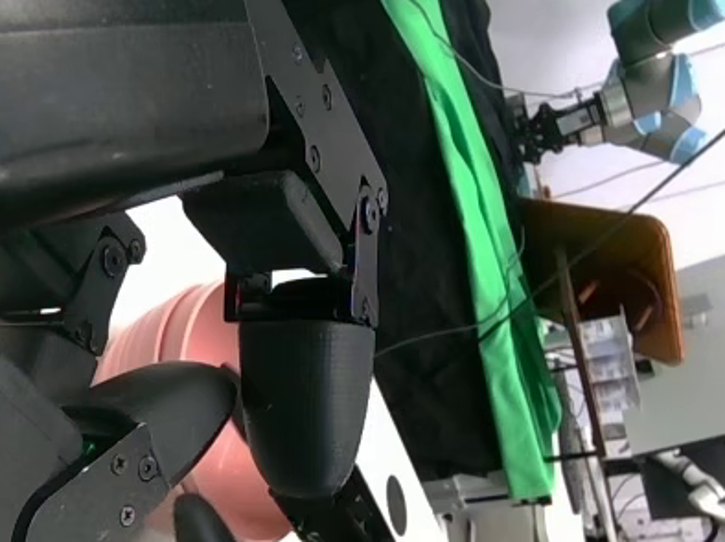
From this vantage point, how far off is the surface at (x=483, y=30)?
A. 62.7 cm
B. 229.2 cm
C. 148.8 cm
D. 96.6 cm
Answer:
C
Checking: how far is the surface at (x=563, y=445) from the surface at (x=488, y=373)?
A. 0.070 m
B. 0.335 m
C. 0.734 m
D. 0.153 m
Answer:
B
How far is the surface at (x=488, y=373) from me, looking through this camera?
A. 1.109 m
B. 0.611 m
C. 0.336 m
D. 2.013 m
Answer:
A
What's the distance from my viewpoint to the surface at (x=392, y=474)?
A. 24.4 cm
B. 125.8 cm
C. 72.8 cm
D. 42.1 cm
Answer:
C
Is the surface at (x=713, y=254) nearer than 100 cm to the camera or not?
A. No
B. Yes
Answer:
A
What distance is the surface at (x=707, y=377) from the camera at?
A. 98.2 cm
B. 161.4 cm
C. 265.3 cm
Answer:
B
